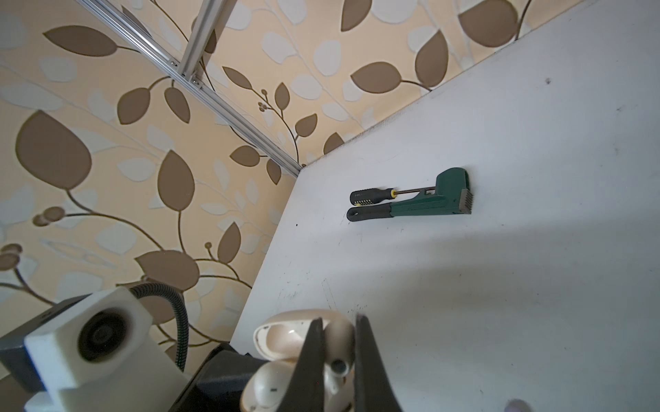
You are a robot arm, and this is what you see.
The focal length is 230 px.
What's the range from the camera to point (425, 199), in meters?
0.323 m
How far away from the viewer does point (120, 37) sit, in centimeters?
58.0 cm
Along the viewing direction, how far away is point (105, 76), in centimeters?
54.2 cm
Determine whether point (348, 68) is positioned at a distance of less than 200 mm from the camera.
no
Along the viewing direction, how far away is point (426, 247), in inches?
12.1 in
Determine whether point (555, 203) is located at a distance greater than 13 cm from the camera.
yes
